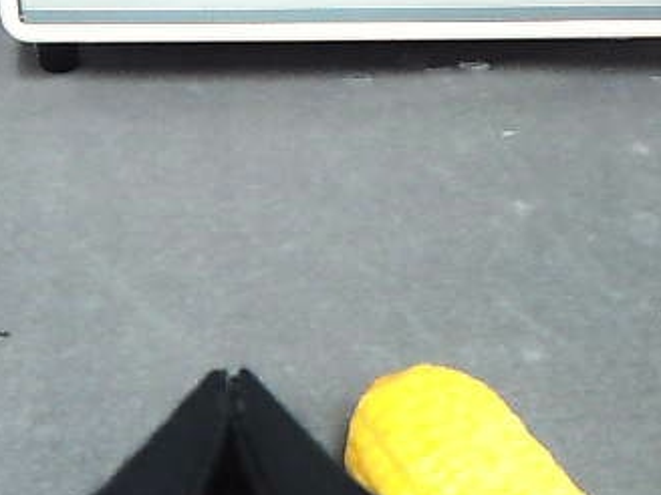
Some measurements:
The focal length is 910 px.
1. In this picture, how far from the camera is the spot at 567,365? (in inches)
Approximately 11.9 inches.
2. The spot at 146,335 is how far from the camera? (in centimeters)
I'd say 29.0 centimeters.
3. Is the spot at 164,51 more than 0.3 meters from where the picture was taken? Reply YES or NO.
YES
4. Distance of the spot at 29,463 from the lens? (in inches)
Depth: 9.7 inches.
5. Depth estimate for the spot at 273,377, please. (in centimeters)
Depth: 28.3 centimeters.
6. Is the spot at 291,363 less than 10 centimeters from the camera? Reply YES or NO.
NO
